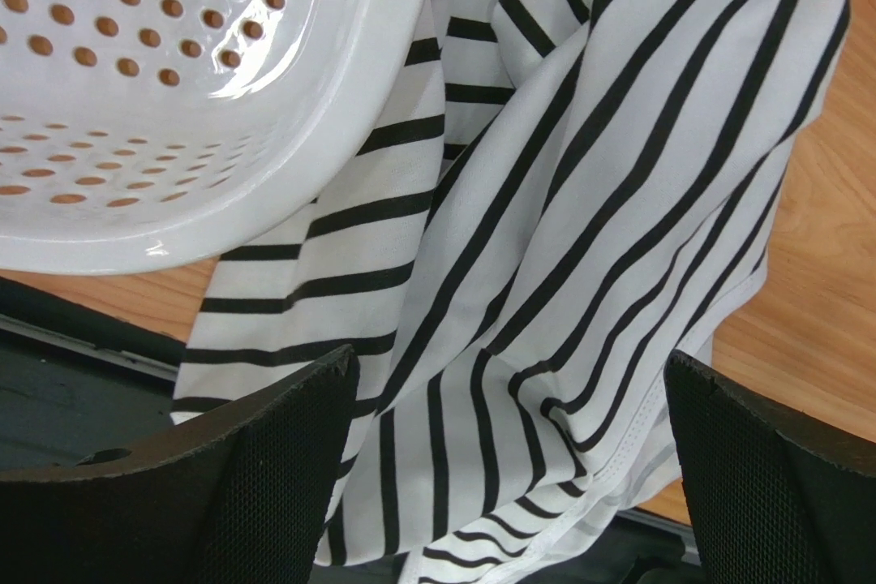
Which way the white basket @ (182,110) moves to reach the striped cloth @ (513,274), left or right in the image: right.
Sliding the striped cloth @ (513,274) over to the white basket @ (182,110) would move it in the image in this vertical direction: up.
